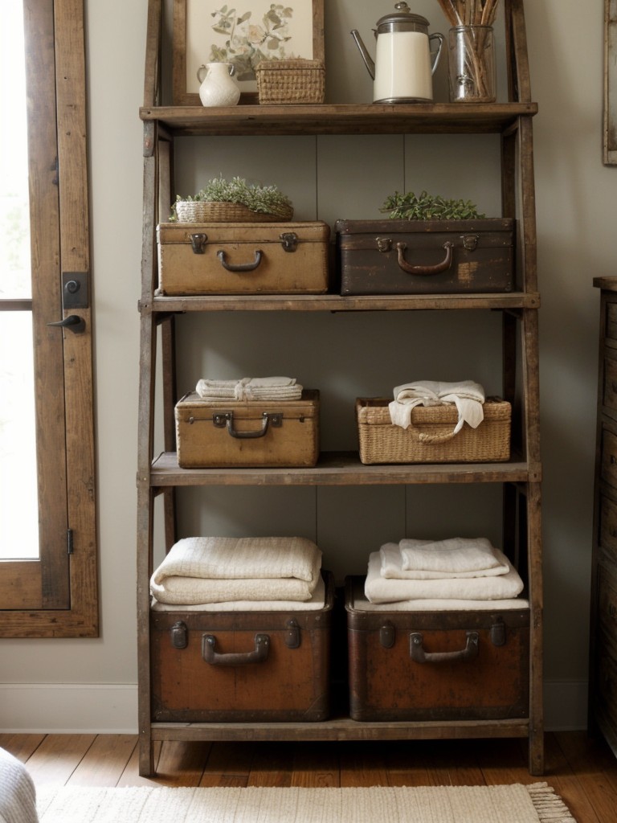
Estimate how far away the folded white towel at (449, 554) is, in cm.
246.1
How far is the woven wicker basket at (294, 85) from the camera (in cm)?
235.2
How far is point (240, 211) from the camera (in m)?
2.383
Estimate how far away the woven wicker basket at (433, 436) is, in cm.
240.0
